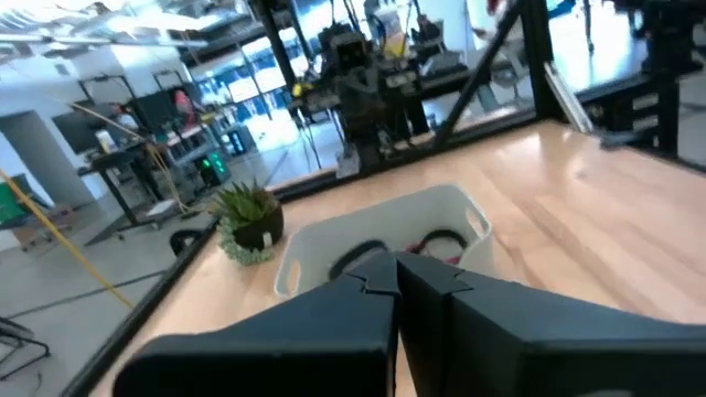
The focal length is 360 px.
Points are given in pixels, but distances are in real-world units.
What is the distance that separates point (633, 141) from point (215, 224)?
749mm

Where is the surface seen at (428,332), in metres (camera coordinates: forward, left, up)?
(0.068, -0.014, -0.025)

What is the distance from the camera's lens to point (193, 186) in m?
4.323

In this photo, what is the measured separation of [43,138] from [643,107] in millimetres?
6053

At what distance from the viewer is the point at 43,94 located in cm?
436.4

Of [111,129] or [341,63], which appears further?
[111,129]

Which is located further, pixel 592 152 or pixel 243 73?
pixel 243 73

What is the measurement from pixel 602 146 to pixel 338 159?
507mm

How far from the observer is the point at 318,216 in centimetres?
65.1

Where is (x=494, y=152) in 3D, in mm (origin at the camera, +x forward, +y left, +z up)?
(639, -249, 90)

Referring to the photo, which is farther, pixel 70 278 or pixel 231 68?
pixel 231 68

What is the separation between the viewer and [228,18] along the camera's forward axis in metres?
4.582

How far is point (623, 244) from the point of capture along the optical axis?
1.097 ft

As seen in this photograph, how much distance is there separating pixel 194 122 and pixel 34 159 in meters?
2.257

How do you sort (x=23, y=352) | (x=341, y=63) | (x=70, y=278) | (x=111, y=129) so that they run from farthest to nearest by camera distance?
(x=111, y=129) → (x=70, y=278) → (x=23, y=352) → (x=341, y=63)

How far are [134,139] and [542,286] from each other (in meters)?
4.359

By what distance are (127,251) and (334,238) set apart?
3.962 meters

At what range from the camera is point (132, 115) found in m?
3.910

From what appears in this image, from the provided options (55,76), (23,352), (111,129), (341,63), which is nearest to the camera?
(341,63)

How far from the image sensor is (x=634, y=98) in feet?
2.192

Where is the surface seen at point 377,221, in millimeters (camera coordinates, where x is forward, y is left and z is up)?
(415, -25, -21)

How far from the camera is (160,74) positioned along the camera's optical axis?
454.1 cm

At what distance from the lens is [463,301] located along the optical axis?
0.198ft
